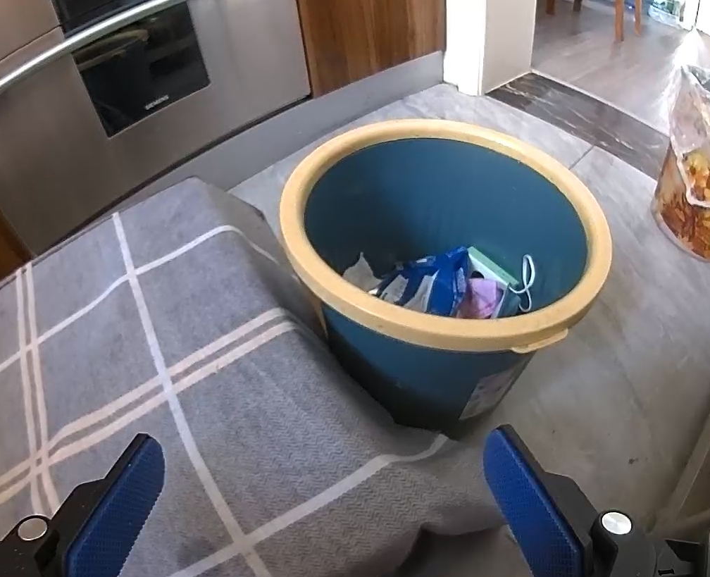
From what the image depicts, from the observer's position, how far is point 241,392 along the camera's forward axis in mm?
268

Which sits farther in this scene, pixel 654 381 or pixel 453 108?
pixel 453 108

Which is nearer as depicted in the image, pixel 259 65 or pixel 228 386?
pixel 228 386

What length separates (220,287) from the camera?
1.074ft

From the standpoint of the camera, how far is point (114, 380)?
0.921 feet

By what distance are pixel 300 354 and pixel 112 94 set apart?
0.530m

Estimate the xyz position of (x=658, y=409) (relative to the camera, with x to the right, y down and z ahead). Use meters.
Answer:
(0.407, 0.151, 0.458)

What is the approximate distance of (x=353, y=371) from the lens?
1.213ft

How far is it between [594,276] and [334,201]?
23.4 centimetres

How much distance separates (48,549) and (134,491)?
0.100 ft

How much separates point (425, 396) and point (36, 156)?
0.613 meters

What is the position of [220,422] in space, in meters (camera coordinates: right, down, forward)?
(-0.084, 0.084, 0.256)

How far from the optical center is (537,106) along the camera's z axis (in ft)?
3.173

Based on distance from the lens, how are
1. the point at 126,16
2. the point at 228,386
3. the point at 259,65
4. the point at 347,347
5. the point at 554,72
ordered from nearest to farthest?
the point at 228,386 < the point at 347,347 < the point at 126,16 < the point at 259,65 < the point at 554,72

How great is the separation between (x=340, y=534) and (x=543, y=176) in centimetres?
33.7

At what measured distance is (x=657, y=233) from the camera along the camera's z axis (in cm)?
66.3

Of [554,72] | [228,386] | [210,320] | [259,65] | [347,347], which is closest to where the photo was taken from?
[228,386]

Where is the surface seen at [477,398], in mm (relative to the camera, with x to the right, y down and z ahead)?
(104, 91, 348)

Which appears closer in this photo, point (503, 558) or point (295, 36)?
point (503, 558)

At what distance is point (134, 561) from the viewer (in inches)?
7.75

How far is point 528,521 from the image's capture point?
0.081 m

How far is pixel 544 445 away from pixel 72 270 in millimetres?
547

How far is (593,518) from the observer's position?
0.231ft
